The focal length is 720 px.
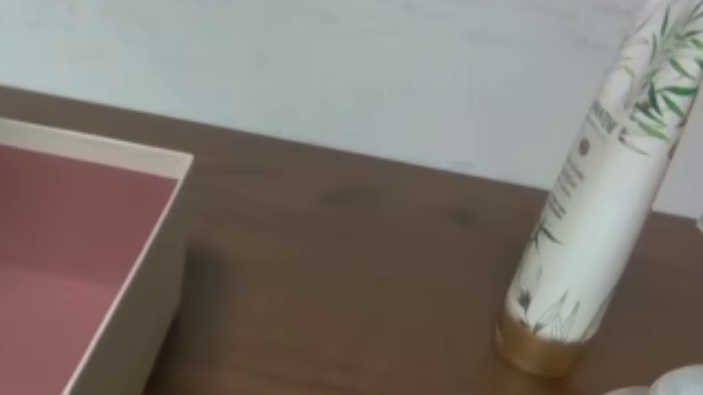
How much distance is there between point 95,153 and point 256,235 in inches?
6.07

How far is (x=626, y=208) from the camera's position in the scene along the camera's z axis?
352 mm

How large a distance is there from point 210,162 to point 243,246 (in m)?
0.119

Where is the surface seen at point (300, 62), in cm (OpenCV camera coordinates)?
(-4.3, -10.8, 58.0)

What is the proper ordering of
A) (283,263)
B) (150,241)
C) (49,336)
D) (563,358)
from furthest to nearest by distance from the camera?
(283,263) → (563,358) → (49,336) → (150,241)

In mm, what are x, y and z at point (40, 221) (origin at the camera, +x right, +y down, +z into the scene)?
(-164, 13, 357)

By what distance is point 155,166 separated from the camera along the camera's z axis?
0.340 m

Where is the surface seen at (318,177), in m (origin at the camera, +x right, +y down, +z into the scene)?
(-0.028, -0.015, 0.564)

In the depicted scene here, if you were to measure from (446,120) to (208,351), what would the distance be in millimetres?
314

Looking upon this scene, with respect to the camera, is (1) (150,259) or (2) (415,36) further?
(2) (415,36)

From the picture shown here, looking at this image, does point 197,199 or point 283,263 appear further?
point 197,199

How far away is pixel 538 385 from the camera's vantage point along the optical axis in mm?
399

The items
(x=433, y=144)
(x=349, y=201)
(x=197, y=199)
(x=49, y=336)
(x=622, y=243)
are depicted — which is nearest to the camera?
(x=49, y=336)

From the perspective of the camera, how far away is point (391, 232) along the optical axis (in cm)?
50.9

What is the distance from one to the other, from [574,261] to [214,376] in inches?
7.20

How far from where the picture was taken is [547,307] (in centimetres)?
38.1

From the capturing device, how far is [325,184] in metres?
0.554

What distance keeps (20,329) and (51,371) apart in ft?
0.118

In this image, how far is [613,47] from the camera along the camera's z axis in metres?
0.570

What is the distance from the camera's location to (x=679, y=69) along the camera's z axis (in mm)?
327

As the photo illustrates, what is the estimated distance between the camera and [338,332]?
400 mm

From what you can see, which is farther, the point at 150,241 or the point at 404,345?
the point at 404,345

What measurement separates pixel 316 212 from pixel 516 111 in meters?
0.189
